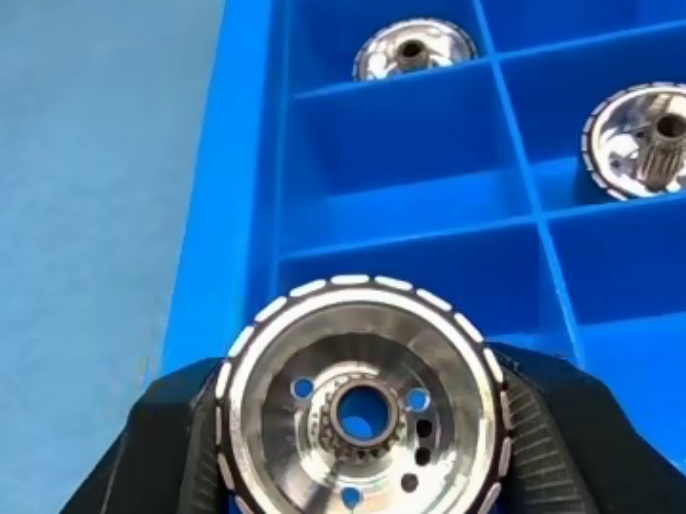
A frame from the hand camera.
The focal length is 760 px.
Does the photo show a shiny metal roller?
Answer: Yep
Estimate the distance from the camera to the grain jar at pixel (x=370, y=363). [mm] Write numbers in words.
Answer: No grain jar in this image
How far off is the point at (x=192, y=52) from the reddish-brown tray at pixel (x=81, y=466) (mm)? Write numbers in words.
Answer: Not in frame
